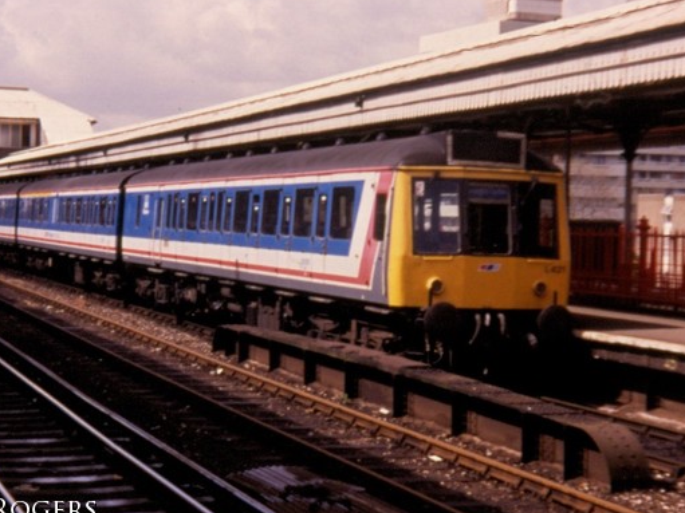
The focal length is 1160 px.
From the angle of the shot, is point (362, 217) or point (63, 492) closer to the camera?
point (63, 492)

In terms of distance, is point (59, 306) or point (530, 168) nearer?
point (530, 168)

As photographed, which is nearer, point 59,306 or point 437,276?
point 437,276

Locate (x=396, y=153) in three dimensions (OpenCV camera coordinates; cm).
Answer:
(70, -136, 1527)

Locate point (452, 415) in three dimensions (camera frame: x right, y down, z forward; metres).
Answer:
(1.17, 1.70, 12.48)

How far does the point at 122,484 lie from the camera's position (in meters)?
10.3

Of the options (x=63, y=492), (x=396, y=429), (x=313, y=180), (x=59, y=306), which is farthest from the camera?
(x=59, y=306)

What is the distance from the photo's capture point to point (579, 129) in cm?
2092

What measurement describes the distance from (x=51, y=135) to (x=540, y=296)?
6474cm

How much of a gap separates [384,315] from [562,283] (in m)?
2.43

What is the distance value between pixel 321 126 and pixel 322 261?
26.4ft

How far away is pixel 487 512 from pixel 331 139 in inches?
721

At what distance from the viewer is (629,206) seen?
63.9 ft

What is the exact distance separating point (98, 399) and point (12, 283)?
928 inches

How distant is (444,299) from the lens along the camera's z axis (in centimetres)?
1486

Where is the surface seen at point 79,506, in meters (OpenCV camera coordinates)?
(-2.11, 2.02, 9.36)

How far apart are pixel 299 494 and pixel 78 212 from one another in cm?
2481

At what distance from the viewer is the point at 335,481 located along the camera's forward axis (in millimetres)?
10279

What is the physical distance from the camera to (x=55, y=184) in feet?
124

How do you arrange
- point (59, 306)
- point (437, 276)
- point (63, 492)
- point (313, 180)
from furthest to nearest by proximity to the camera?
1. point (59, 306)
2. point (313, 180)
3. point (437, 276)
4. point (63, 492)

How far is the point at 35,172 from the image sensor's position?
183 ft

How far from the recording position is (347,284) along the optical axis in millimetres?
16134

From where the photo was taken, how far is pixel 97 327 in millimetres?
23911
